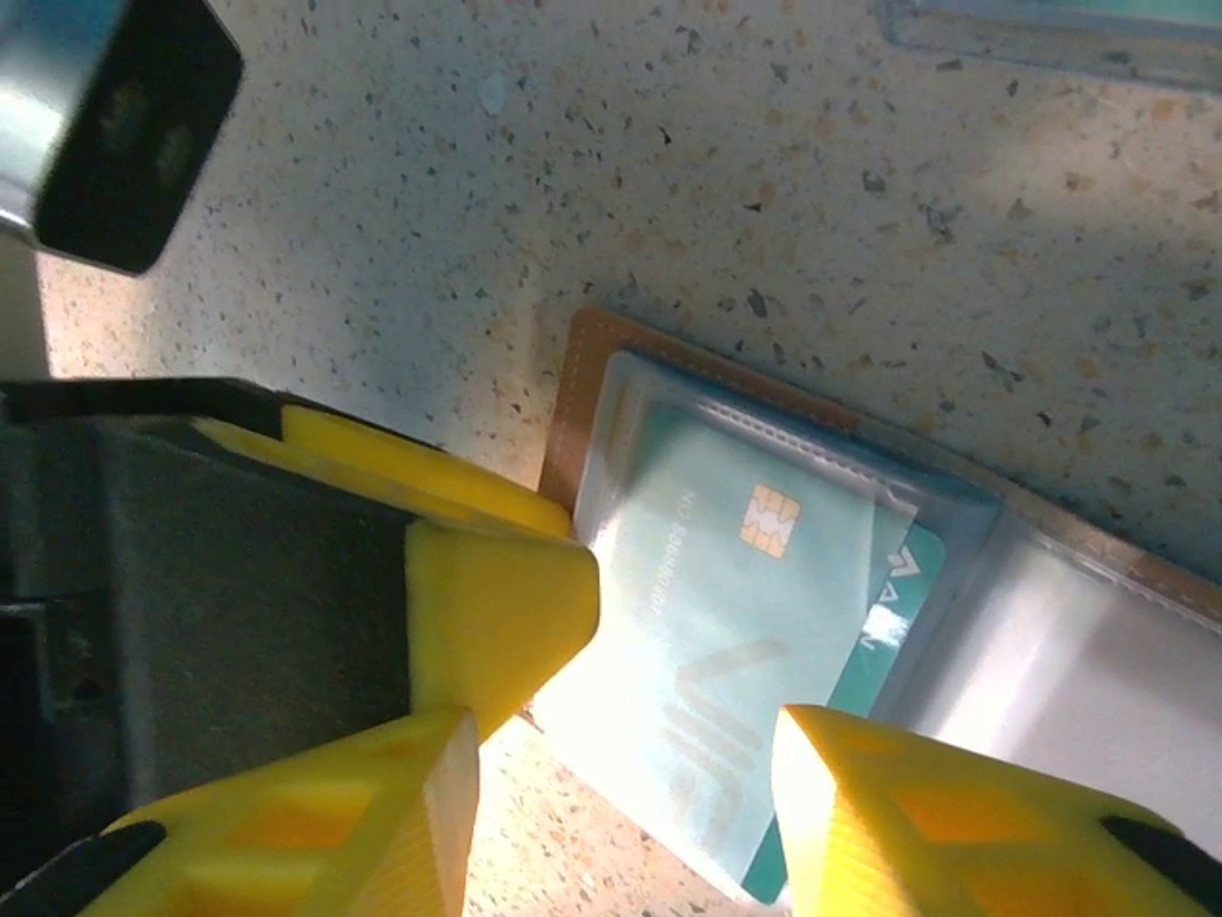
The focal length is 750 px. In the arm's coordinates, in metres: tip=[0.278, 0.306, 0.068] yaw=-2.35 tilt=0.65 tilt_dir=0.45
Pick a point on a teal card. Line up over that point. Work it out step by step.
Teal card: pixel (697, 650)
Where the gripper would land: (769, 620)
Offset right in the picture: about -0.014 m
Offset up in the picture: about -0.010 m
Picture right, in the arm's axes = (cos(yaw), sin(yaw)) = (cos(-2.35), sin(-2.35)) = (-0.703, -0.711)
Picture up, in the arm's axes = (-sin(yaw), cos(yaw)) = (0.711, -0.703)
Move = offset right * picture right + offset up * picture up = -0.014 * (-0.703, -0.711) + (-0.010) * (0.711, -0.703) = (0.003, 0.017) m
Target = tip + move = (0.278, 0.306) + (0.003, 0.017) = (0.281, 0.323) m
Length of the move = sqrt(0.003^2 + 0.017^2) = 0.017 m
Lined up before moving (within 0.02 m)? 0.017 < 0.02, so yes
